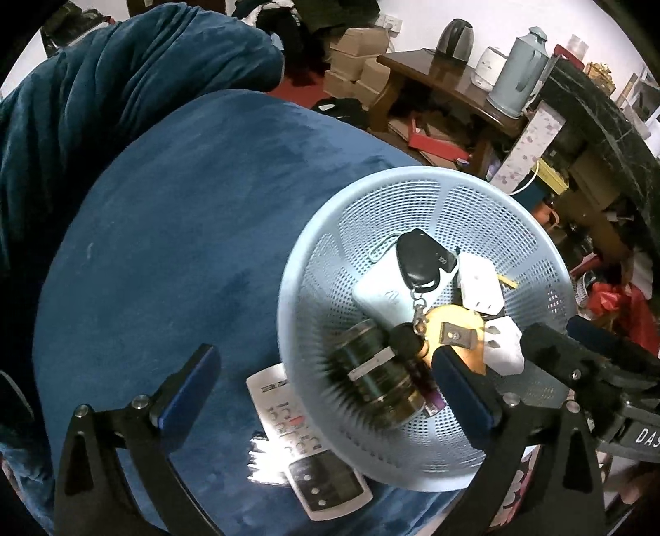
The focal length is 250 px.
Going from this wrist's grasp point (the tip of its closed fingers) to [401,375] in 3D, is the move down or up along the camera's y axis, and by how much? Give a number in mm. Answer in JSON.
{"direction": "down", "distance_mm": 38}

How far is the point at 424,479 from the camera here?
0.108 metres

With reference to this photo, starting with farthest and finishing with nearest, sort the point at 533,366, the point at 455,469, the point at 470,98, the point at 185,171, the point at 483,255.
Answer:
the point at 470,98 > the point at 185,171 > the point at 483,255 > the point at 533,366 > the point at 455,469

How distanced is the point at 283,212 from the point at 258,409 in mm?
192

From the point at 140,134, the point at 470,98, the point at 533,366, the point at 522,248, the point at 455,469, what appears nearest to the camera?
the point at 455,469

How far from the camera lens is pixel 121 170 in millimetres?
305

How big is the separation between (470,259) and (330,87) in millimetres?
1370

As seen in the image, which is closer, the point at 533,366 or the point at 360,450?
the point at 360,450

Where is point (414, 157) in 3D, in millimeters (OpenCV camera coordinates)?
(339, -456, 883)

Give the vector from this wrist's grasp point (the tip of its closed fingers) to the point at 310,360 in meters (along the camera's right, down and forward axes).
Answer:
(-0.011, 0.021, 0.027)

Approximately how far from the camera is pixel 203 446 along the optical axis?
0.572 feet

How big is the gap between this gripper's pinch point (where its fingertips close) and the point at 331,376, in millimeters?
54

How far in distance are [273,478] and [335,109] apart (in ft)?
4.268

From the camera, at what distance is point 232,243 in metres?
0.250

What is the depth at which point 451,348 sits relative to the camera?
0.099 m

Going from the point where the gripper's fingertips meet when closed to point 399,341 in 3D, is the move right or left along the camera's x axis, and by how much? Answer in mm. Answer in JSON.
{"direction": "right", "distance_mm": 52}

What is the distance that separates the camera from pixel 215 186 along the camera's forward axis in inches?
10.97

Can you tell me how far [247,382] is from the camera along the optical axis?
0.184m

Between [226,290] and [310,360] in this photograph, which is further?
[226,290]

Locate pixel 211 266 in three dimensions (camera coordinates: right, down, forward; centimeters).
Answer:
(-11.8, -0.7, 24.0)

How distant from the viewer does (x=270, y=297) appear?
0.752 ft

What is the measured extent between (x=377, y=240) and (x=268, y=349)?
14.2 centimetres

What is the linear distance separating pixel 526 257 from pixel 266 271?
0.258 meters

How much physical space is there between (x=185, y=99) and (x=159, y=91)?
0.064 m

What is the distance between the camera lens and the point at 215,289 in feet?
0.759

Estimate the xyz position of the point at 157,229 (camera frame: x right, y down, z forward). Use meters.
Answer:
(-0.210, -0.055, 0.258)

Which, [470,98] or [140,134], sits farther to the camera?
[470,98]
